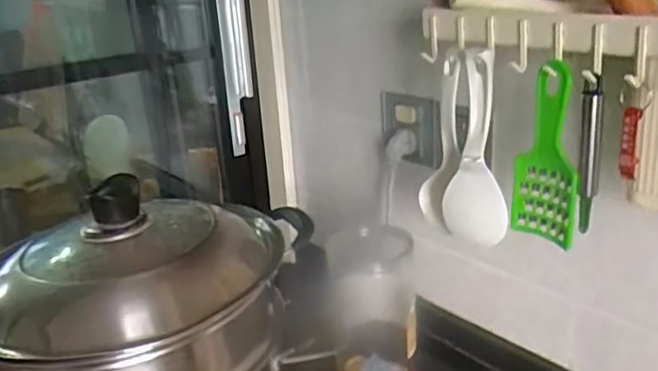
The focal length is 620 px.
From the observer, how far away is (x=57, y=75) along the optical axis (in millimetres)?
895

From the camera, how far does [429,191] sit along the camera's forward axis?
67.0 centimetres

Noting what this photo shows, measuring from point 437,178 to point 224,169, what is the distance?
0.498 meters

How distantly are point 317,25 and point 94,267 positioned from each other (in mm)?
559

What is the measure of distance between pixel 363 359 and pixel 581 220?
0.343 metres

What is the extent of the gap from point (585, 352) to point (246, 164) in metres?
0.588

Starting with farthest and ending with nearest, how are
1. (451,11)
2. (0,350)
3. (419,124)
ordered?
(419,124) → (451,11) → (0,350)

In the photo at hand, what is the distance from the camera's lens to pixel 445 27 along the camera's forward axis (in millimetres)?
610

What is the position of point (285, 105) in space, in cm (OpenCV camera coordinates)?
(-7.2, -13.2, 102.6)

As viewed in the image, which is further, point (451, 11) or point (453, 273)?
point (453, 273)

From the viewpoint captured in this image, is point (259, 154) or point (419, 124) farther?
point (259, 154)

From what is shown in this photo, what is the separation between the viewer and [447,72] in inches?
23.68

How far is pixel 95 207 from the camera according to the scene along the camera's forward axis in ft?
1.646

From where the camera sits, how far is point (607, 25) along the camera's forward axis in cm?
48.6

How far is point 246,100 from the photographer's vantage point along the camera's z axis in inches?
40.38

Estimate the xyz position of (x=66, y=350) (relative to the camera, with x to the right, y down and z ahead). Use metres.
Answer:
(-0.178, 0.112, 0.422)

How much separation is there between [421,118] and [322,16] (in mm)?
255

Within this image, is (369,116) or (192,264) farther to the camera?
(369,116)

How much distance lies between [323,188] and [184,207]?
44.4cm

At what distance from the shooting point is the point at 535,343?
73.4 centimetres

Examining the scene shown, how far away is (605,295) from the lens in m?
0.655

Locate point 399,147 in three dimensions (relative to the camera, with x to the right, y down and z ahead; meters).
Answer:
(0.088, -0.048, 0.778)

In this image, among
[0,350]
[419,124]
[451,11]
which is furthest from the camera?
[419,124]
